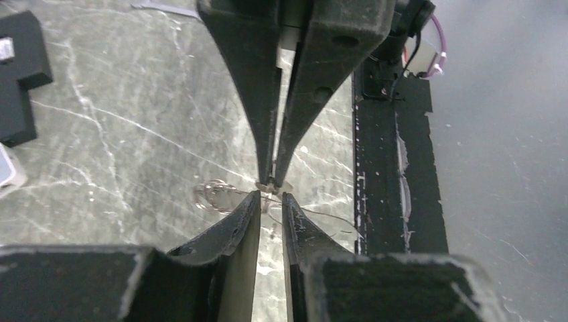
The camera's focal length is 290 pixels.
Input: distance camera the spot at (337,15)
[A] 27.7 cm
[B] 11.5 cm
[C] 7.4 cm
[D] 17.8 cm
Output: C
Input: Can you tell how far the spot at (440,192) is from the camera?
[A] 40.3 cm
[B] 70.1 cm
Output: A
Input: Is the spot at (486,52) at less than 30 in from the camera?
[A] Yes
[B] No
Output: A
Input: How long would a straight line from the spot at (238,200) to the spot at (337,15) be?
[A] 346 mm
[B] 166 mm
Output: A
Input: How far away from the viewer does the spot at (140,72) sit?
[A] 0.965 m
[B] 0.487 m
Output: B
